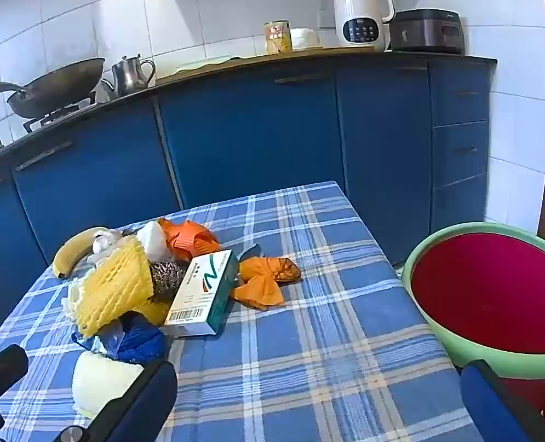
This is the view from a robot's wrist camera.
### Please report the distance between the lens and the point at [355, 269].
33.1 centimetres.

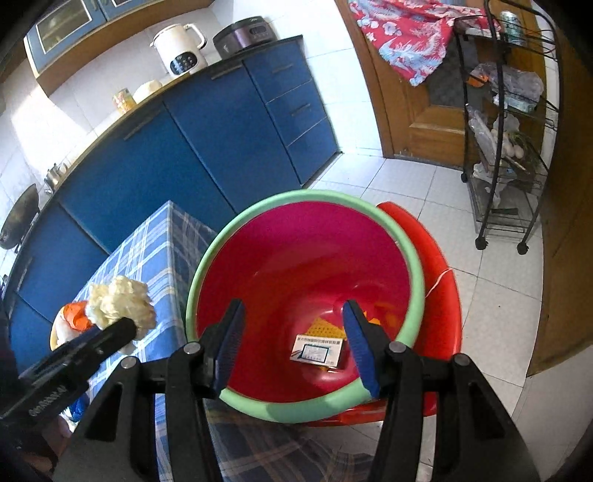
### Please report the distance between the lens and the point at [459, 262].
63.6 centimetres.

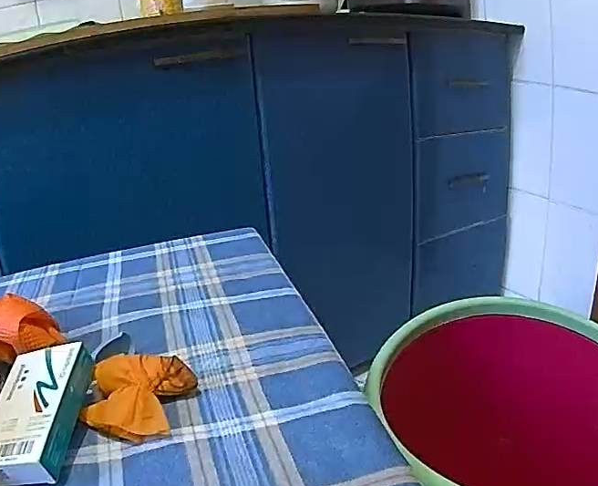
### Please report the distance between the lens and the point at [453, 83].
120.8 centimetres.

